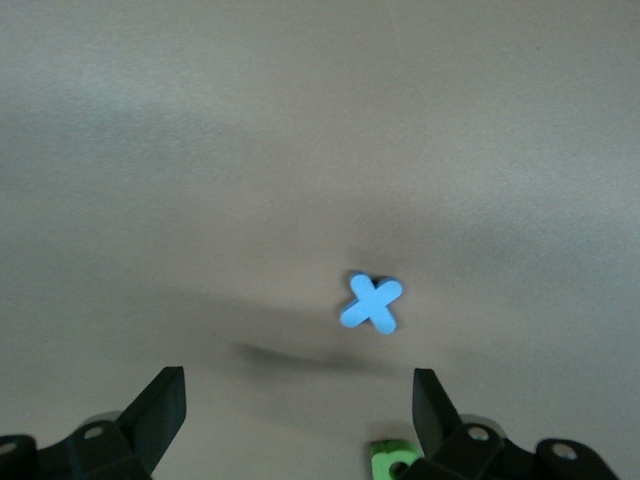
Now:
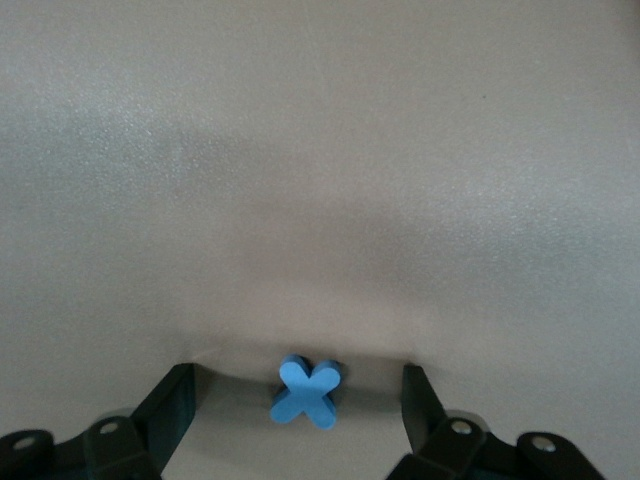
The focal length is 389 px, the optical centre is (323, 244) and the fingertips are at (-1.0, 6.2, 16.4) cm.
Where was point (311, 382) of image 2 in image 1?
[377, 292]
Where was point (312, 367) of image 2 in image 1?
[377, 281]
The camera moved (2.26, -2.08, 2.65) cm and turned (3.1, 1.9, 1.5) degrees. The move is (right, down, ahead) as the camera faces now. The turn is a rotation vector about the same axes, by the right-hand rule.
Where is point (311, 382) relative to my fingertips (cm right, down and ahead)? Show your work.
Same point in image 1: (377, 292)
Lens distortion: small
Corrected for the turn = (377, 292) rotated by (-3.1, -1.9, -1.5) degrees = (366, 312)
Parallax in y = 312 − 382 = -70 px
Pixels from centre = 312 − 244 = 68 px
Depth = (focal length × move down − pixels from centre × move ahead) ÷ parallax = (389 × (-2.08) − 68 × 2.65) ÷ (-70) = (-809.12 − 180.2) ÷ (-70) = -989.32 ÷ (-70) = 14.1 cm
Right of the camera = (x − centre x) × depth ÷ focal length = (311 − 323) × 14.1 ÷ 389 = -0.4 cm
Down from the camera = (y − centre y) × depth ÷ focal length = (382 − 244) × 14.1 ÷ 389 = 5.0 cm
From the fingertips = (right, down, depth) − fingertips = (-0.4, 5.0, 14.1) − (-1.0, 6.2, 16.4) = (0.6, -1.2, -2.3) cm
Would closing now pinch that exact spot? maybe
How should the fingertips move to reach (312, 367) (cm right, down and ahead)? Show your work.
Same point in image 1: (377, 281)
Lens distortion: small
Corrected for the turn = (377, 281) rotated by (-3.1, -1.9, -1.5) degrees = (365, 301)
Parallax in y = 301 − 367 = -66 px
Pixels from centre = 301 − 244 = 57 px
Depth = (focal length × move down − pixels from centre × move ahead) ÷ parallax = (389 × (-2.08) − 57 × 2.65) ÷ (-66) = (-809.12 − 151.05) ÷ (-66) = -960.17 ÷ (-66) = 14.5 cm
Right of the camera = (x − centre x) × depth ÷ focal length = (312 − 323) × 14.5 ÷ 389 = -0.4 cm
Down from the camera = (y − centre y) × depth ÷ focal length = (367 − 244) × 14.5 ÷ 389 = 4.6 cm
From the fingertips = (right, down, depth) − fingertips = (-0.4, 4.6, 14.5) − (-1.0, 6.2, 16.4) = (0.6, -1.6, -1.9) cm
Would closing now pinch that exact spot? maybe
